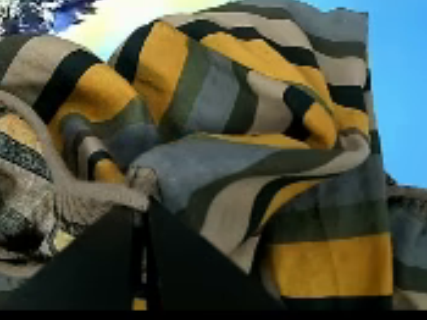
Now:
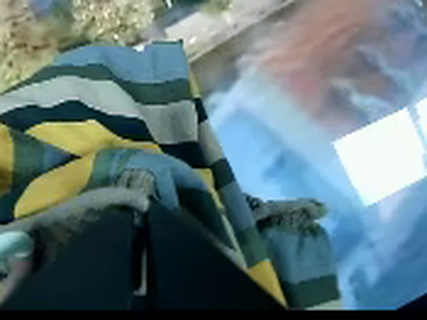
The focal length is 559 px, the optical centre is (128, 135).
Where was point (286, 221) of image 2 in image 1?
[417, 206]
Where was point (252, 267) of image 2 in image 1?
[370, 235]
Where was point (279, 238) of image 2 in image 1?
[405, 219]
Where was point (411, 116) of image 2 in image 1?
out of view
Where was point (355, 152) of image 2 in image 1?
out of view
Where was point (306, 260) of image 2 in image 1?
[425, 248]
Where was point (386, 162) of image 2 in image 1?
out of view
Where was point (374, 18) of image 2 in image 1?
out of view
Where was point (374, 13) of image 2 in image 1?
out of view
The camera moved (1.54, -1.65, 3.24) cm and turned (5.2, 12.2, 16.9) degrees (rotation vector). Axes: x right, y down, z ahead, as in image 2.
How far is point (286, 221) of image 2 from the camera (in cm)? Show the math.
In image 1: (417, 206)
Lens distortion: small
Corrected for the turn = (417, 206) rotated by (-5.2, -12.2, -16.9) degrees = (297, 185)
Shift in y = 185 − 221 = -36 px
Pixels from centre = 185 − 135 = 50 px
Depth = (focal length × move down − pixels from centre × move ahead) / shift = (559 × (-1.65) − 50 × 3.24) / (-36) = (-922.35 − 162) / (-36) = -1084.35 / (-36) = 30.1 cm
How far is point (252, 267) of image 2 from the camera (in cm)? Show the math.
In image 1: (370, 235)
Lens distortion: small
Corrected for the turn = (370, 235) rotated by (-5.2, -12.2, -16.9) degrees = (267, 225)
Shift in y = 225 − 267 = -42 px
Pixels from centre = 225 − 135 = 90 px
Depth = (focal length × move down − pixels from centre × move ahead) / shift = (559 × (-1.65) − 90 × 3.24) / (-42) = (-922.35 − 291.6) / (-42) = -1213.95 / (-42) = 28.9 cm
